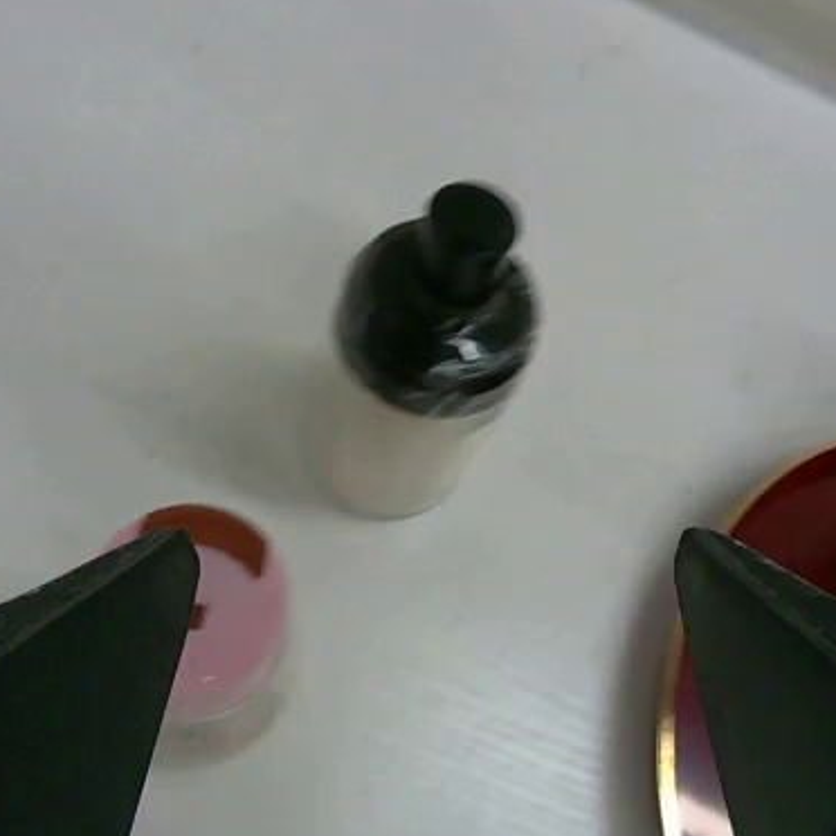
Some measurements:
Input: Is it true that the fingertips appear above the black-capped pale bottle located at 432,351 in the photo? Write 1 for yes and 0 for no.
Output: 0
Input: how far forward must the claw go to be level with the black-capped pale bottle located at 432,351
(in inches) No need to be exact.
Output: 4
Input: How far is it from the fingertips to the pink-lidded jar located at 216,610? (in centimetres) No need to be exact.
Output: 8
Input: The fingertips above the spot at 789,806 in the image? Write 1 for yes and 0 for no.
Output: 1
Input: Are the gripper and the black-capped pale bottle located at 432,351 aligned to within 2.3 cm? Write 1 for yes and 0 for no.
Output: 0
